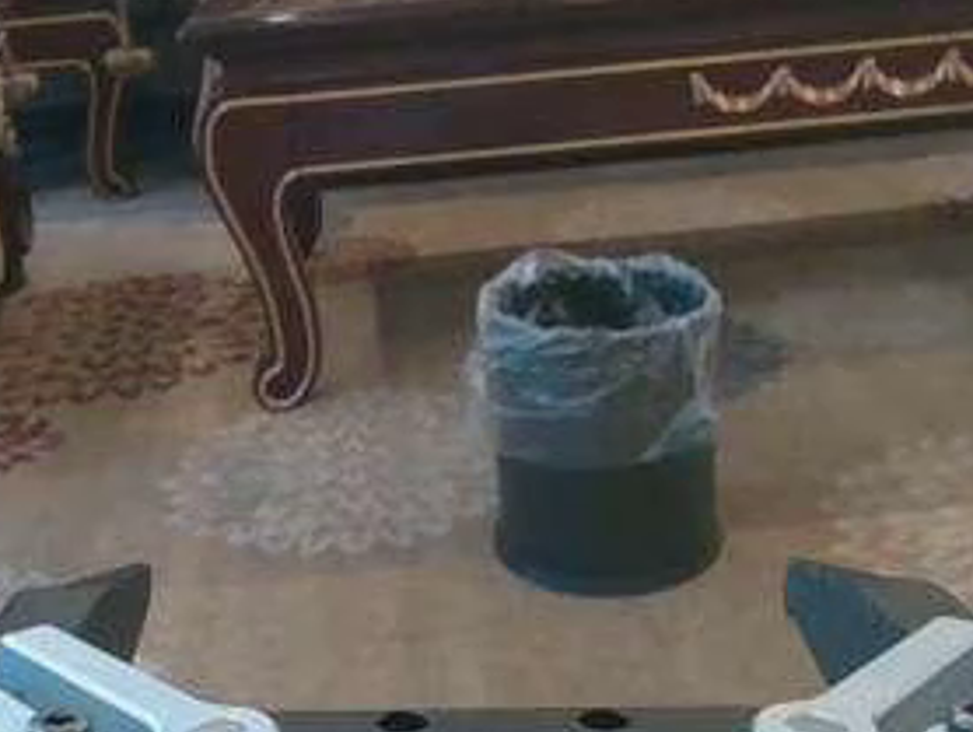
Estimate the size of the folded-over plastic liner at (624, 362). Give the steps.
Physical span ~ 21.6 cm
Edge pixels: (474, 357), (712, 365)
Apparent span = sqrt((712 - 474)**2 + (365 - 357)**2) = 238 px
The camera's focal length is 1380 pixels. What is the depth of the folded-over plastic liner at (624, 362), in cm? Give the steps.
Depth = focal length * physical span / apparent span = 1380 * 21.6 / 238 = 125.2 cm
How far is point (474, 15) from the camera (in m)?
1.655
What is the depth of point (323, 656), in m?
1.238
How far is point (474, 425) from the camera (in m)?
1.704
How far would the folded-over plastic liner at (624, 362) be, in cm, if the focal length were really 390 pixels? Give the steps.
Depth = focal length * physical span / apparent span = 390 * 21.6 / 238 = 35.4 cm
